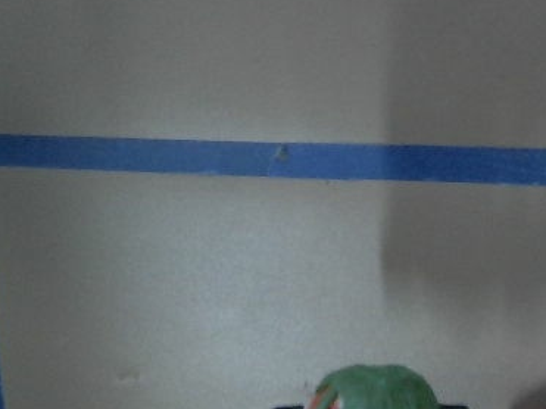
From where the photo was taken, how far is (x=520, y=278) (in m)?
0.181

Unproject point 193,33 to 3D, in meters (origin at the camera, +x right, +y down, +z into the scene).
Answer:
(-0.021, -0.046, 0.186)

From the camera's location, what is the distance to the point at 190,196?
0.198 metres

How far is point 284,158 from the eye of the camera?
0.618 feet

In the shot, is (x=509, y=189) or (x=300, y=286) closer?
(x=509, y=189)

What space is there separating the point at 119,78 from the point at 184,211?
4.1cm

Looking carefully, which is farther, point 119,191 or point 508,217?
point 119,191

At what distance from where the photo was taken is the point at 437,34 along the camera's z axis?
0.171 m

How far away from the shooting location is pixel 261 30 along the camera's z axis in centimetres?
18.1

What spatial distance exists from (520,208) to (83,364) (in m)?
0.142

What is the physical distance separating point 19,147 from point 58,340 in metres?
0.062

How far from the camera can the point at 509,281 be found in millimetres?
182

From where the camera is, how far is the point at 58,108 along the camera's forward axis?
201 millimetres

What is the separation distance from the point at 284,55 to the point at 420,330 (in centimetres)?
8.5

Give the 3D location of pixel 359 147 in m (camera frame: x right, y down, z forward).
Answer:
(0.023, -0.015, 0.183)

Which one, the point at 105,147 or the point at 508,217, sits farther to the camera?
the point at 105,147

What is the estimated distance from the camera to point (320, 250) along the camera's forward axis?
19.3 centimetres

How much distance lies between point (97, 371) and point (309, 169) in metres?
0.096

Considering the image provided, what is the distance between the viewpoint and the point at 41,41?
0.197 metres

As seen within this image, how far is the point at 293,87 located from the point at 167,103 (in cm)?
3.6

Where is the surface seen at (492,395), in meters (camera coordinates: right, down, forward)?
(0.063, 0.055, 0.192)
